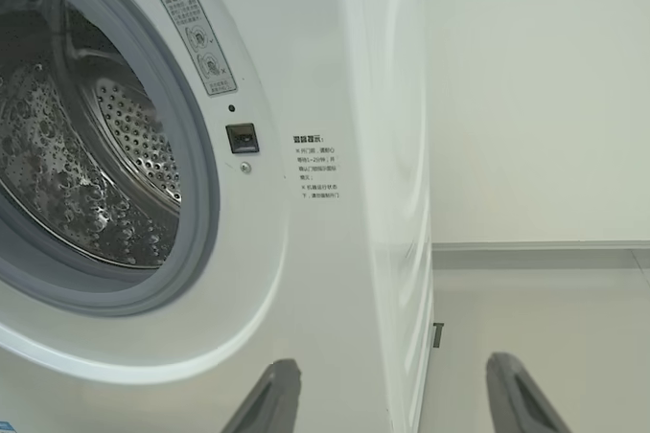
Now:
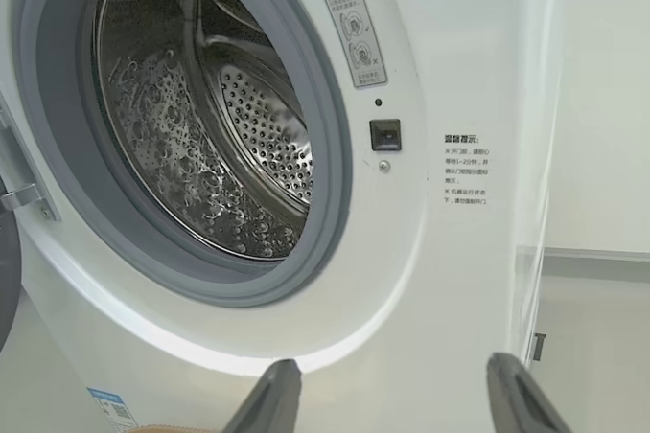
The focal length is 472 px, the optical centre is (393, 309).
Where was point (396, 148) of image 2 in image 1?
[254, 150]
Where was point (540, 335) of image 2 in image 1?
[438, 324]
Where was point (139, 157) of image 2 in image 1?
[11, 174]
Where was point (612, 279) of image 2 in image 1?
[504, 267]
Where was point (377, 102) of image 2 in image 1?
[230, 108]
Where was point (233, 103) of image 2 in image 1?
[111, 116]
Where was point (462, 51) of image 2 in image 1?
[297, 60]
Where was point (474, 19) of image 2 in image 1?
[303, 32]
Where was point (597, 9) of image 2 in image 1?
[462, 20]
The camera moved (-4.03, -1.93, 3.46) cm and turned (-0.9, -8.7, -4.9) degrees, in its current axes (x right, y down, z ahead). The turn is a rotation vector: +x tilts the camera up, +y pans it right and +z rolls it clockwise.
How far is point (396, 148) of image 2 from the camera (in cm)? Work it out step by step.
Same point in image 1: (254, 150)
Lens distortion: small
Corrected for the turn = (254, 150) rotated by (0.9, 8.7, 4.9) degrees = (342, 139)
Shift in x = 342 - 396 = -54 px
Pixels from centre = 342 - 393 = -51 px
Depth = (focal length * move right - pixels from centre * move ahead) / shift = (472 * (-4.03) - (-51) * 3.46) / (-54) = (-1902.16 - (-176.46)) / (-54) = -1725.7 / (-54) = 32.0 cm
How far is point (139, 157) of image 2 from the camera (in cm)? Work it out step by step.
Same point in image 1: (11, 174)
Lens distortion: too large to triangulate
Depth by eye ~ 51.7 cm
